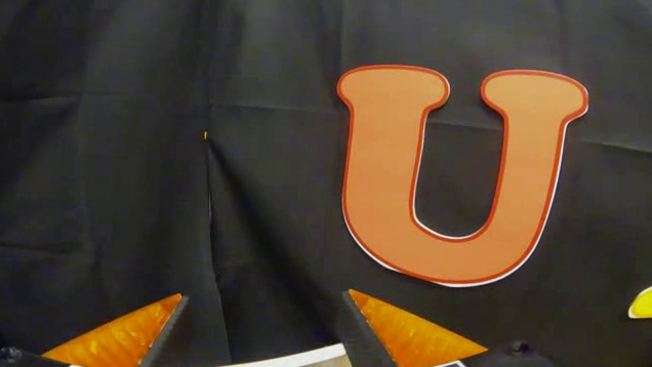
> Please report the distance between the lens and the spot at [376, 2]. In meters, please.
0.386 meters from the camera.
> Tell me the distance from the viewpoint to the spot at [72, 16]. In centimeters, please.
Around 36.5 centimeters.
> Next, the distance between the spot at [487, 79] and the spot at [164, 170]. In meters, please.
Roughly 0.535 meters.
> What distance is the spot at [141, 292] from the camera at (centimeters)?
Roughly 56.4 centimeters from the viewpoint.
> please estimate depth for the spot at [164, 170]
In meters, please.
Close to 0.539 meters.
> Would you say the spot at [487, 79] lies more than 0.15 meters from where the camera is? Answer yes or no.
yes
